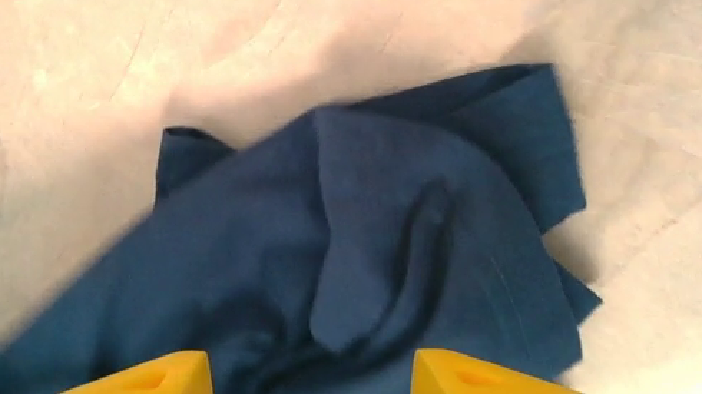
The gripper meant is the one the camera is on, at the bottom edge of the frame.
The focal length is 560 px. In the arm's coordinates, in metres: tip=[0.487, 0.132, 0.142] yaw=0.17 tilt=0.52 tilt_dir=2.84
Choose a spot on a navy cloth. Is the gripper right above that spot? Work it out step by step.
Navy cloth: pixel (371, 235)
Spot straight below the gripper: (452, 208)
Error right in the picture ≈ -0.026 m
Error up in the picture ≈ -0.011 m
Picture right, in the arm's axes = (cos(yaw), sin(yaw)) = (cos(0.17), sin(0.17)) = (0.986, 0.169)
Picture up, in the arm's axes = (-sin(yaw), cos(yaw)) = (-0.169, 0.986)
Move = error right · picture right + error up · picture up = -0.026 · (0.986, 0.169) + (-0.011) · (-0.169, 0.986) = (-0.024, -0.015) m
New position = tip + move = (0.487, 0.132) + (-0.024, -0.015) = (0.463, 0.117) m
Distance to move = √((-0.024)² + (-0.015)²) = 0.028 m
Lined up (within 0.02 m)? 0.028 ≥ 0.02, so no
